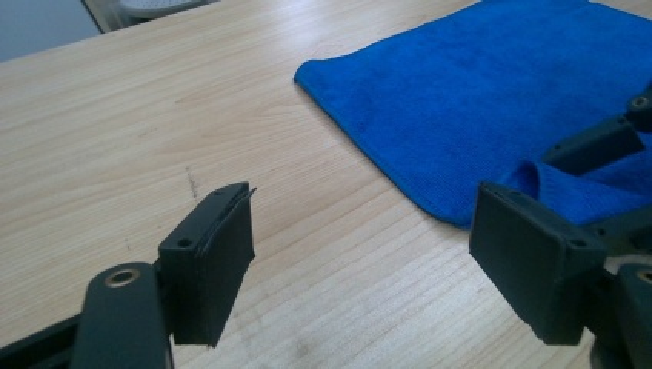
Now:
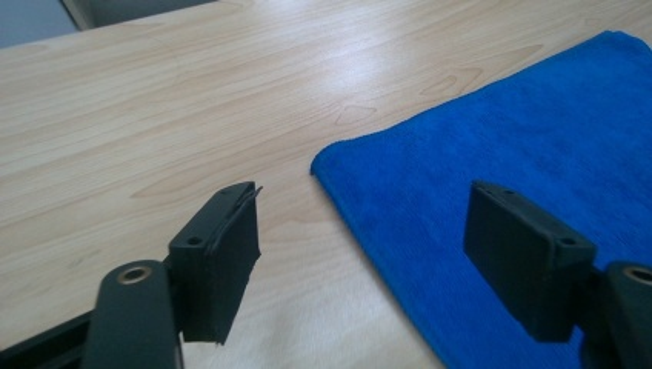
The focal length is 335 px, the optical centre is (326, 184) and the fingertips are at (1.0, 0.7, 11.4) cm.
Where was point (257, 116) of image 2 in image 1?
[258, 56]
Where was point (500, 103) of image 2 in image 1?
[435, 32]
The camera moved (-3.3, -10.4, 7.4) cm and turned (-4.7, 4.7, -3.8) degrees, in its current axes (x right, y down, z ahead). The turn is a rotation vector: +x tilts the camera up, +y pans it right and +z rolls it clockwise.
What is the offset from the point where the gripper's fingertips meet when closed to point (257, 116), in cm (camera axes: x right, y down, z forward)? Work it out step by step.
Same point in image 1: (258, 56)
Lens distortion: small
Corrected for the turn = (258, 56) rotated by (4.7, -4.7, 3.8) degrees = (236, 15)
Parallax in y = 15 - 116 = -101 px
Pixels from centre = 15 - 184 = -169 px
Depth = (focal length * move down - pixels from centre * move ahead) / parallax = (335 * (-10.4) - (-169) * 7.4) / (-101) = (-3484 - (-1250.6)) / (-101) = -2233.4 / (-101) = 22.1 cm
Right of the camera = (x - centre x) * depth / focal length = (257 - 326) * 22.1 / 335 = -4.6 cm
Down from the camera = (y - centre y) * depth / focal length = (116 - 184) * 22.1 / 335 = -4.5 cm
Offset = (right, down, depth) - fingertips = (-4.6, -4.5, 22.1) - (1.0, 0.7, 11.4) = (-5.6, -5.2, 10.7) cm
Between the fingers? no
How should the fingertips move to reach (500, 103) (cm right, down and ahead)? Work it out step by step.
Same point in image 1: (435, 32)
Lens distortion: small
Corrected for the turn = (435, 32) rotated by (4.7, -4.7, 3.8) degrees = (420, 9)
Parallax in y = 9 - 103 = -94 px
Pixels from centre = 9 - 184 = -175 px
Depth = (focal length * move down - pixels from centre * move ahead) / parallax = (335 * (-10.4) - (-175) * 7.4) / (-94) = (-3484 - (-1295)) / (-94) = -2189 / (-94) = 23.3 cm
Right of the camera = (x - centre x) * depth / focal length = (500 - 326) * 23.3 / 335 = 12.1 cm
Down from the camera = (y - centre y) * depth / focal length = (103 - 184) * 23.3 / 335 = -5.6 cm
Offset = (right, down, depth) - fingertips = (12.1, -5.6, 23.3) - (1.0, 0.7, 11.4) = (11.1, -6.3, 11.9) cm
Between the fingers? no
